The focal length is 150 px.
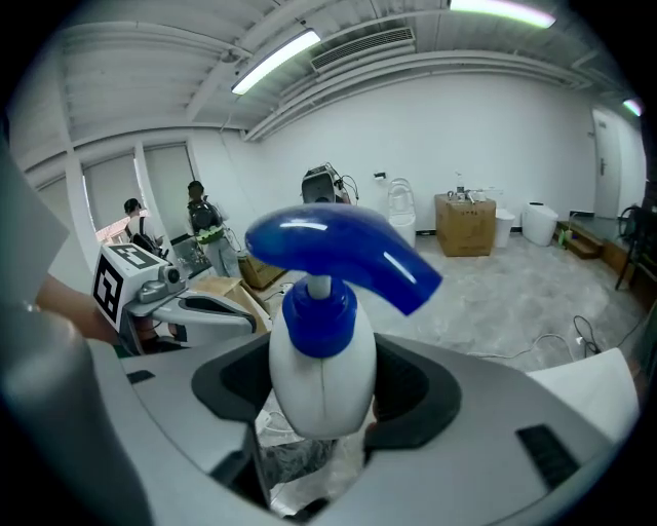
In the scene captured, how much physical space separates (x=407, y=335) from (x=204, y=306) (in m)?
1.169

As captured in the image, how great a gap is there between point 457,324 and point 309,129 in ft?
11.074

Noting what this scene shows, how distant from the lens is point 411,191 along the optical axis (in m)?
1.940

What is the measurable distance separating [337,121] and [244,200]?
215.1 centimetres

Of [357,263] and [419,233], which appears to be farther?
[419,233]

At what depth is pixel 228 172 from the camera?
2.294m

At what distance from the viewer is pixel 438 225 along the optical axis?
196.5 cm

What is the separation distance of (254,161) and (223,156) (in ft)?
2.247

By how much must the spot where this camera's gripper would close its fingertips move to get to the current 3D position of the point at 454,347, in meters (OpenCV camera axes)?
(0.818, 0.510, 0.631)

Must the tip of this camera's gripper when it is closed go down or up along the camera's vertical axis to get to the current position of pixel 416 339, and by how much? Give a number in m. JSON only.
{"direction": "down", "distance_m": 0.492}

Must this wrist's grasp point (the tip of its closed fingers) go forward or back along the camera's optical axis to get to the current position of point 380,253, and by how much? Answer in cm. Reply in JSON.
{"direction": "back", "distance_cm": 3.3}

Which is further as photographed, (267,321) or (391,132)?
(391,132)

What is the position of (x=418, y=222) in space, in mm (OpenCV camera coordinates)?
(1537, -607, 2333)

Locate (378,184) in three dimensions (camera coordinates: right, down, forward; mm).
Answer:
(857, -1221, 2336)

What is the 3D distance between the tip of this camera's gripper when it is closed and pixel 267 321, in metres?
0.993

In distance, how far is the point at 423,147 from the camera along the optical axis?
1.776 m

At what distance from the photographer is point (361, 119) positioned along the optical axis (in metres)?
1.930

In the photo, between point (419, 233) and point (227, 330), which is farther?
point (419, 233)

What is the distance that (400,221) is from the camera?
1.902m

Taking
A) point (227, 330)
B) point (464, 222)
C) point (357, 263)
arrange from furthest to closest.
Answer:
point (464, 222) > point (227, 330) > point (357, 263)

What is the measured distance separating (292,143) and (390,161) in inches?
73.52

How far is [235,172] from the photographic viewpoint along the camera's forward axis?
7.898 feet

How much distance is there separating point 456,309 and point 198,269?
3.278 metres

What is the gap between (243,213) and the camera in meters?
2.616

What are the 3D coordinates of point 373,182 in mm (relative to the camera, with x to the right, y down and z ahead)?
(779, -1263, 2357)

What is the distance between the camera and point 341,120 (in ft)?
6.737

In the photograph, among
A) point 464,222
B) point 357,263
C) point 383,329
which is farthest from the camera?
point 464,222
